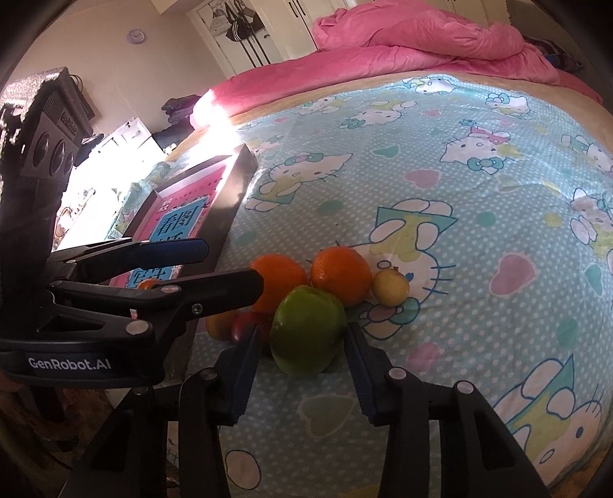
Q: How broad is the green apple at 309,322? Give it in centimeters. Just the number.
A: 3.5
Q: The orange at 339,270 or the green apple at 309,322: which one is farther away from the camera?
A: orange
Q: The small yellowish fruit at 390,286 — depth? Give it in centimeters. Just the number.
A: 12.8
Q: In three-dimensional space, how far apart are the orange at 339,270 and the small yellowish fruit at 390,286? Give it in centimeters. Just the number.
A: 3.1
